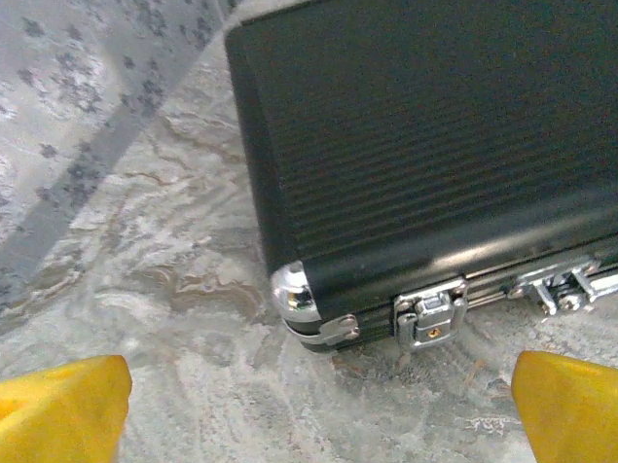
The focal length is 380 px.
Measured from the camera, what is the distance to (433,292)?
0.423ft

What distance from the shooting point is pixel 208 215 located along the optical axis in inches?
9.59

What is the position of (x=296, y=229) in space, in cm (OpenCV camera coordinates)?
(-0.5, -0.1, 13.7)

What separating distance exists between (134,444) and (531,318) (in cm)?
19.0

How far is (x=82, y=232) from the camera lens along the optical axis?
10.19 inches

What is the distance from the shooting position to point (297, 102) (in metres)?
0.18

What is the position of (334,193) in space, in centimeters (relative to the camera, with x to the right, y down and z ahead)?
(0.9, -1.4, 14.3)

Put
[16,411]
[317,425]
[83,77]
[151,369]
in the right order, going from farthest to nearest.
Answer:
[83,77]
[151,369]
[317,425]
[16,411]

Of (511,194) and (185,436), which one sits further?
(185,436)

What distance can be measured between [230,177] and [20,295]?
150 millimetres

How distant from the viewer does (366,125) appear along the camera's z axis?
159mm

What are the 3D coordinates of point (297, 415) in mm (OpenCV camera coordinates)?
(-5, 81, 167)

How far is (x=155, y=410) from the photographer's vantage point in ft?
0.59

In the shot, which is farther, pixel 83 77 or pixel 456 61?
pixel 83 77

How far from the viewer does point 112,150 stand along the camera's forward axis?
0.35 m

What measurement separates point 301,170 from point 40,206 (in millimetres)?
256

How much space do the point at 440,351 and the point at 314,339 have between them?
0.06 m

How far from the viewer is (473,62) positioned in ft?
0.55

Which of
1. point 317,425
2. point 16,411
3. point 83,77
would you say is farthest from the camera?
point 83,77

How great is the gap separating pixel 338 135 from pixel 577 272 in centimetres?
10.5

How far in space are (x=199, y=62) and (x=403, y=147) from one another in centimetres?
27.7

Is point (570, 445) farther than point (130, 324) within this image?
No

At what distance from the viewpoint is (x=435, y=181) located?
0.14 m
